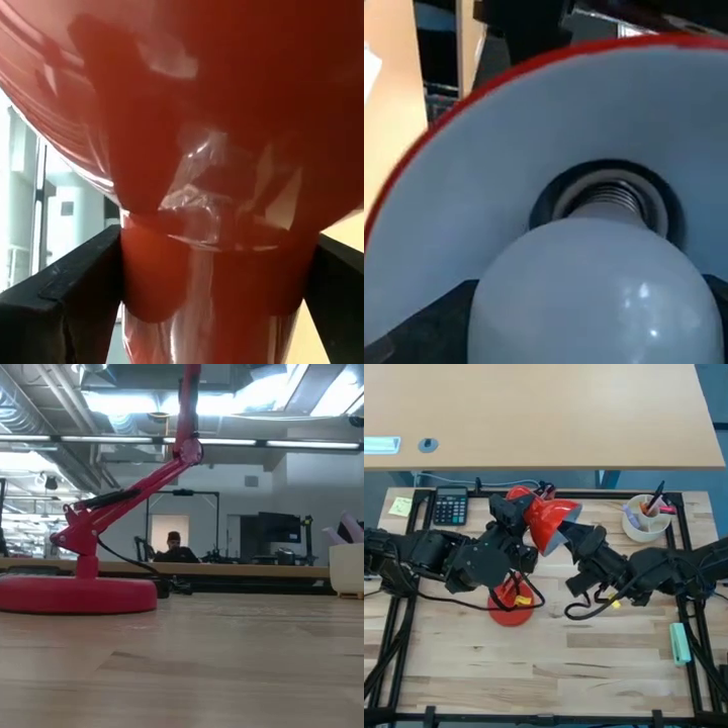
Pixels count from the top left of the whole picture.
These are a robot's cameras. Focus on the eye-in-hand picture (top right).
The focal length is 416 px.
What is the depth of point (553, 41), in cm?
11.9
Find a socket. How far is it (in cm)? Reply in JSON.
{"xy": [559, 191], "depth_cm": 12.3}
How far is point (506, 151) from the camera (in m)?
0.110
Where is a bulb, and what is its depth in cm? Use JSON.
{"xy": [599, 324], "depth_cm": 7.8}
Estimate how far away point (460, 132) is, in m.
0.102
